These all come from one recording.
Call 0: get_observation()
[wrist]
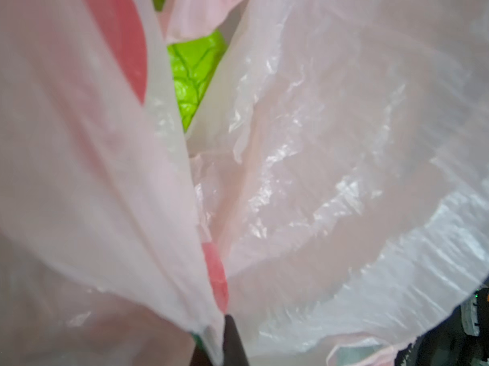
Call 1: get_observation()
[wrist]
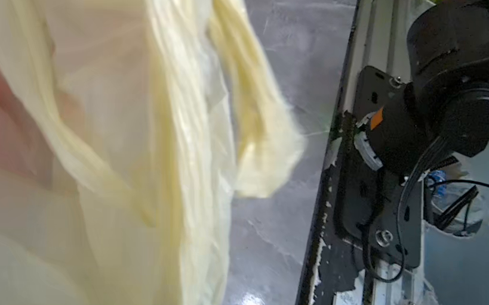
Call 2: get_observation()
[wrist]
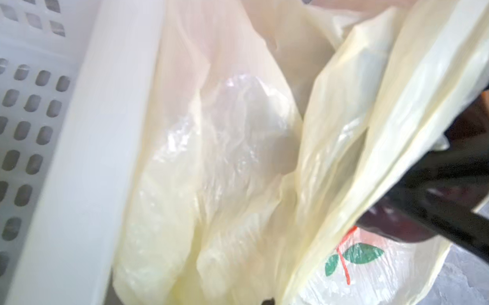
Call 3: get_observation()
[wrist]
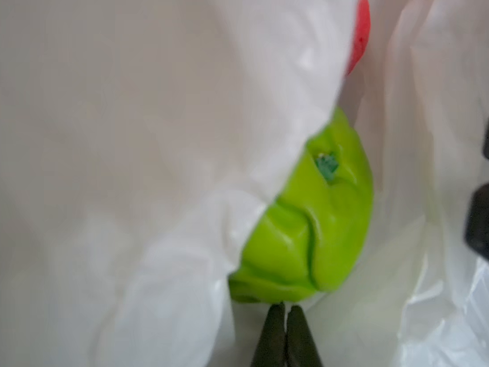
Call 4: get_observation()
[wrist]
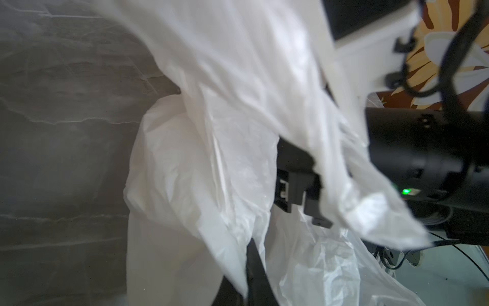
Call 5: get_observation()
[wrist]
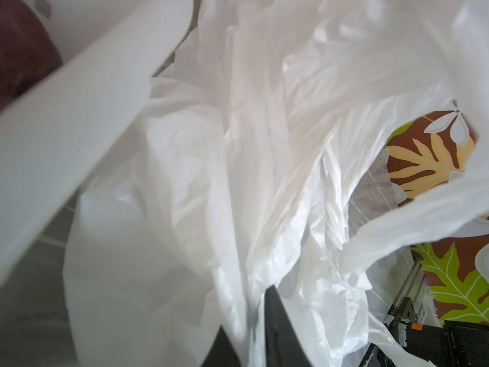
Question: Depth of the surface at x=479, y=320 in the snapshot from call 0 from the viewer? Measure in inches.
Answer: 10.8 inches

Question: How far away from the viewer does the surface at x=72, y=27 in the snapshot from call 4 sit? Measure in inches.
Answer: 6.8 inches

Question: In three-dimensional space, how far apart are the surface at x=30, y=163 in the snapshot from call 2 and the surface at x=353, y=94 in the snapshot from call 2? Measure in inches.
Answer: 6.6 inches

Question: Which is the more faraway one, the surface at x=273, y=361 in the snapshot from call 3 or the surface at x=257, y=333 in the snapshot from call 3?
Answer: the surface at x=257, y=333 in the snapshot from call 3

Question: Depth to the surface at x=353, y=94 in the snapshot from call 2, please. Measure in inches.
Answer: 3.0 inches

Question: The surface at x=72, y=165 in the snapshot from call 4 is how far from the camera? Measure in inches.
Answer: 5.6 inches

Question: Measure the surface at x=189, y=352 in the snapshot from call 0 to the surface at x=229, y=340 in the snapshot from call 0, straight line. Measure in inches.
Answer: 2.2 inches

